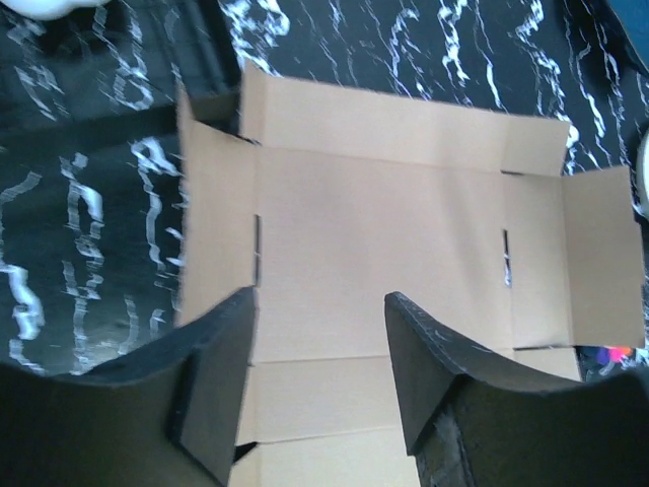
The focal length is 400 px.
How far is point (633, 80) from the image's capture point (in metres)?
0.499

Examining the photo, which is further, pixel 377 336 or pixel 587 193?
pixel 587 193

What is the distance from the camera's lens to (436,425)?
0.290 ft

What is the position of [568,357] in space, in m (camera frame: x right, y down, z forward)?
(0.251, 0.114, 0.405)

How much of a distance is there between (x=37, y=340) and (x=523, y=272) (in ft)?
1.413

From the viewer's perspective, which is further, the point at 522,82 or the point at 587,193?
the point at 522,82

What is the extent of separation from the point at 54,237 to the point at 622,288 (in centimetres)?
49.7

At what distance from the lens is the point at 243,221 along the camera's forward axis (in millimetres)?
327

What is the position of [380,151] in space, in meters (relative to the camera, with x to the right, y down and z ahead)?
(0.052, -0.090, 0.375)

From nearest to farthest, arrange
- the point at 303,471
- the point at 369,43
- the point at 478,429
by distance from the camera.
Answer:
1. the point at 478,429
2. the point at 303,471
3. the point at 369,43

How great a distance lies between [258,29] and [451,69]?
0.203m

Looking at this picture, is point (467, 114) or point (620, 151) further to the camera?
point (620, 151)

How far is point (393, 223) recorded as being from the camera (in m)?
0.369

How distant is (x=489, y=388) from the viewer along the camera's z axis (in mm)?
62

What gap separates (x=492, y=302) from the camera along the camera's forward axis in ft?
1.283

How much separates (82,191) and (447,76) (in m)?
0.358

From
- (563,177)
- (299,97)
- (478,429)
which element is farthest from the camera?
(563,177)

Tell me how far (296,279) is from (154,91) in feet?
0.630

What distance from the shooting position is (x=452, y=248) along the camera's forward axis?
15.17 inches

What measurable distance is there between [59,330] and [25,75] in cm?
19.1

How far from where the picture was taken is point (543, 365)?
0.396m

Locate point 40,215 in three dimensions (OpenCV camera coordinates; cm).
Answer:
(-20.7, -2.3, 28.3)

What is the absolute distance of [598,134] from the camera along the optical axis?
18.44 inches
